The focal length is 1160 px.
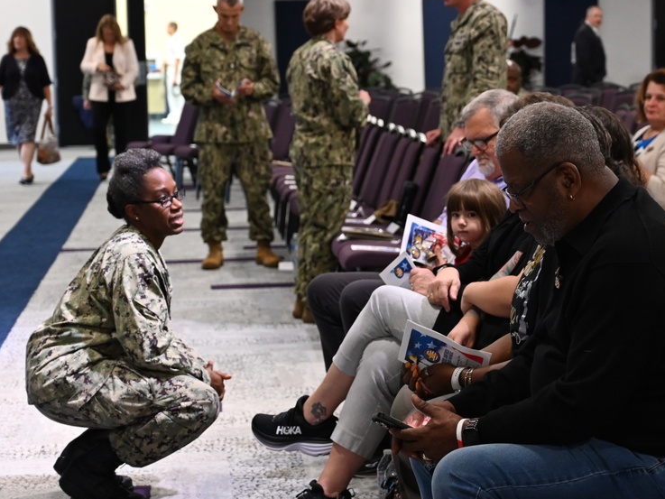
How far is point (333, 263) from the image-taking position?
19.4 ft

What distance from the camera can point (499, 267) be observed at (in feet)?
10.7

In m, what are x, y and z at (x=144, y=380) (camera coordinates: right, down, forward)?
(-0.53, 0.37, 3.26)

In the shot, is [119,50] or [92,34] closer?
[119,50]

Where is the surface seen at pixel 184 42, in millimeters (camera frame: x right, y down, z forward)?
(-2395, -3347, 18889)

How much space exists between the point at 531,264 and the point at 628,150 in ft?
1.11

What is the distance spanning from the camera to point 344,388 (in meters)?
3.39

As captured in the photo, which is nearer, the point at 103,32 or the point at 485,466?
the point at 485,466

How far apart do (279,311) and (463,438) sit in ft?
13.3

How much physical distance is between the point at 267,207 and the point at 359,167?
2.51 ft

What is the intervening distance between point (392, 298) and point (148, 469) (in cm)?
113

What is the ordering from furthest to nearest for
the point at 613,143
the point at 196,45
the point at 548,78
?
the point at 548,78 > the point at 196,45 > the point at 613,143

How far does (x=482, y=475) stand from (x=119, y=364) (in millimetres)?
1466

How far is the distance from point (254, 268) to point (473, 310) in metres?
4.72

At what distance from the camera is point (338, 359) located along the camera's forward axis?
11.0 ft

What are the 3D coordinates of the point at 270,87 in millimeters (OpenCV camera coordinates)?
(-405, -1053, 7587)

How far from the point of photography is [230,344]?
5.55 m

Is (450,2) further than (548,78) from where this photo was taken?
No

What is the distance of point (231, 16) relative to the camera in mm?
7401

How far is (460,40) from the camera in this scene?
587 cm

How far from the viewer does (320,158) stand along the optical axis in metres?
5.89

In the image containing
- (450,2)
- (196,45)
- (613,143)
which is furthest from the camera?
(196,45)

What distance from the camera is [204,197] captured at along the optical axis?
7598 millimetres
